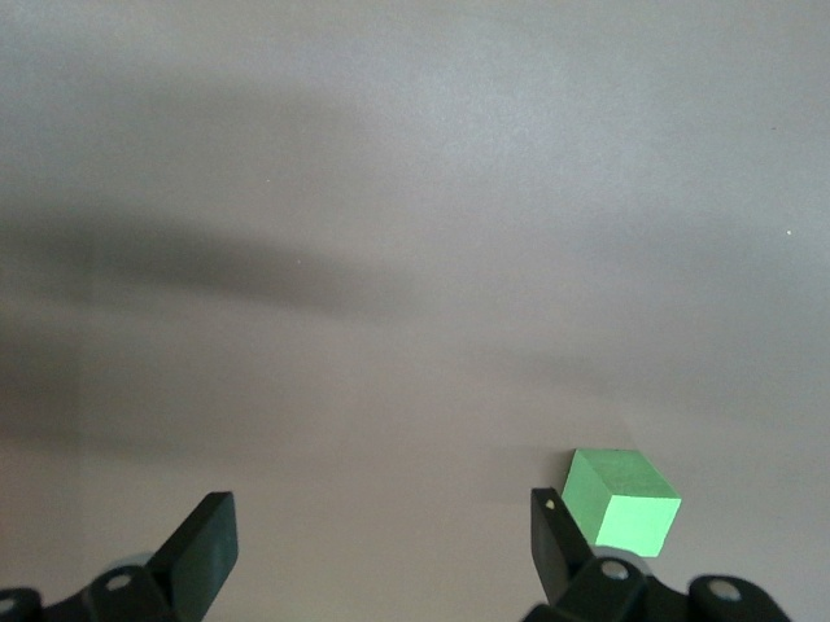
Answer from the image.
can u tell if the green cube at pixel (620, 502) is left or right of gripper
=> Right.
Guess how far the green cube at pixel (620, 502) is from the lens.
=> Around 372 millimeters.
